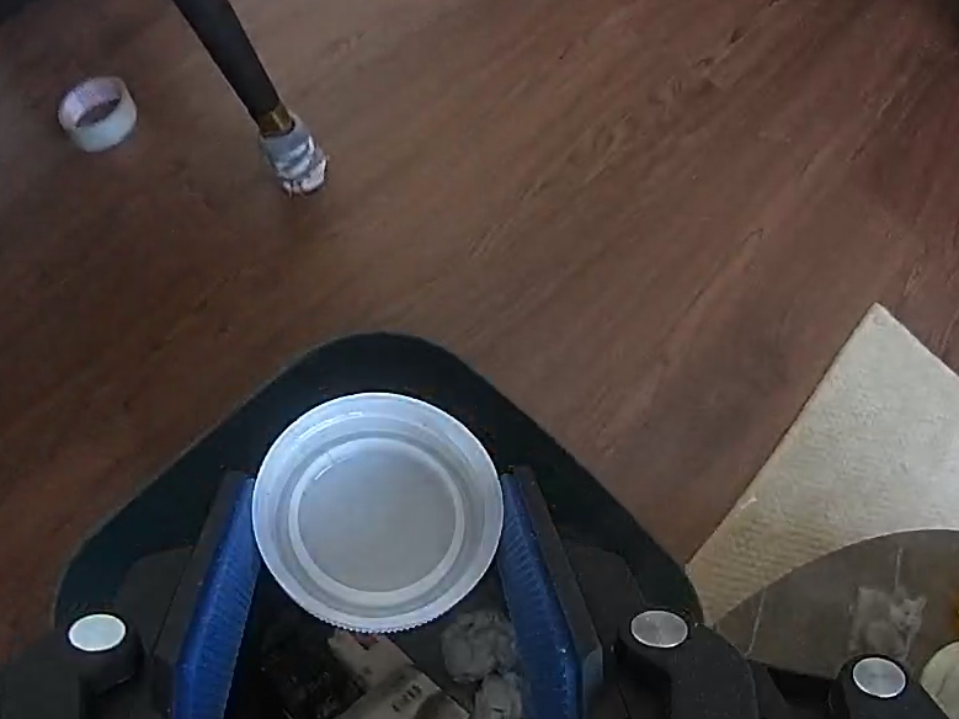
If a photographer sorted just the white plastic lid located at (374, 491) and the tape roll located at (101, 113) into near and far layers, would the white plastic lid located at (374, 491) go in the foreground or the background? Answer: The foreground.
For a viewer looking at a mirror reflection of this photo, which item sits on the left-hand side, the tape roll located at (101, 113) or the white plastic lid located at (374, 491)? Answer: The white plastic lid.
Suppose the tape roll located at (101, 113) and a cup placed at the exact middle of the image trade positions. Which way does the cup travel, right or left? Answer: Left.
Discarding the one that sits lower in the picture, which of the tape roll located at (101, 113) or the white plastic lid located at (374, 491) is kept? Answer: The tape roll.
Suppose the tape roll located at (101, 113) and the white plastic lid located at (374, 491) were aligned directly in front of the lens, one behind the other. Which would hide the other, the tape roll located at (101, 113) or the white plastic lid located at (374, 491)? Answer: The white plastic lid.
